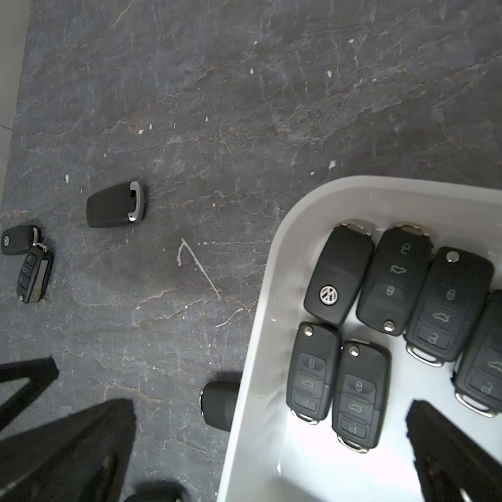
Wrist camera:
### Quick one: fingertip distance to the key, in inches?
6.2

